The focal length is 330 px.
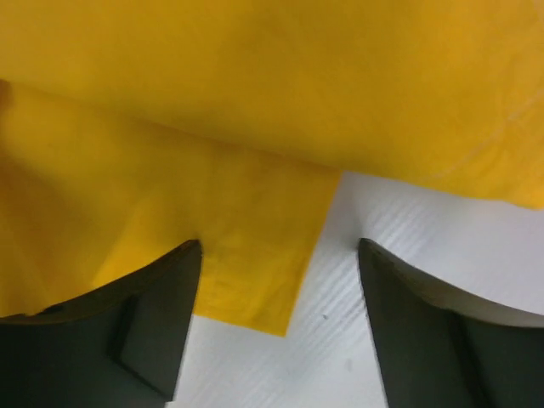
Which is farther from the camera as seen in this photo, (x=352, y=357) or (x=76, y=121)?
(x=352, y=357)

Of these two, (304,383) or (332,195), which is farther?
(304,383)

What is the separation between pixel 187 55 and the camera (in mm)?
124

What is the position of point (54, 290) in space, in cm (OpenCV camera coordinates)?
(-10.8, 4.2, 16.1)

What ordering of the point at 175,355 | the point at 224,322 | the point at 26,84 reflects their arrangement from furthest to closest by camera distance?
1. the point at 224,322
2. the point at 26,84
3. the point at 175,355

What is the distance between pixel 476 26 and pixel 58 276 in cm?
20.7

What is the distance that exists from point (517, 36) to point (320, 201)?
0.093 m

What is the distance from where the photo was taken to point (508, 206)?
0.140 metres

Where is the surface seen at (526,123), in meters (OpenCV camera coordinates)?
(0.096, -0.031, 0.126)

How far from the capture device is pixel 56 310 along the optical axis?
7.1cm

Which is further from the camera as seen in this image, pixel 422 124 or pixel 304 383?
pixel 304 383

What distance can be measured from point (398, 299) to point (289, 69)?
0.089m

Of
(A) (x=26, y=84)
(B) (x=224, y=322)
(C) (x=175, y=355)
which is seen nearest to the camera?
(C) (x=175, y=355)

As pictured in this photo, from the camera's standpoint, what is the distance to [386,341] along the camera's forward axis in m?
0.108

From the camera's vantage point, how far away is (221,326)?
0.168 metres

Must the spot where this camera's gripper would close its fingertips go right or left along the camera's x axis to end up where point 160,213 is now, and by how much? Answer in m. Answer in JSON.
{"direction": "left", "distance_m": 0.053}

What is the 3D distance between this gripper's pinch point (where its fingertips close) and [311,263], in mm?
18

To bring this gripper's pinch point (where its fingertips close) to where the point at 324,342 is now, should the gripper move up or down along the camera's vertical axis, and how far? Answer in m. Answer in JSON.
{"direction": "down", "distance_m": 0.050}

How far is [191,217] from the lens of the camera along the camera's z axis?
5.83 inches

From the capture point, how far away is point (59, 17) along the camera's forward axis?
0.123m

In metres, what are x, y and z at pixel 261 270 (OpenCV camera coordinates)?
(-0.007, 0.031, 0.156)

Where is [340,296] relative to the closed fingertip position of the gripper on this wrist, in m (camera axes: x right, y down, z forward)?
(0.030, 0.025, 0.009)

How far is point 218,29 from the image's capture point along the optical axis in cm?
12.0

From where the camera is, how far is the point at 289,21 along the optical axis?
0.118 meters

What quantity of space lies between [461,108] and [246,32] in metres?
0.086

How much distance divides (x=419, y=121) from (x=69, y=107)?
142 millimetres

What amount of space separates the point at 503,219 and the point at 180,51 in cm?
15.0
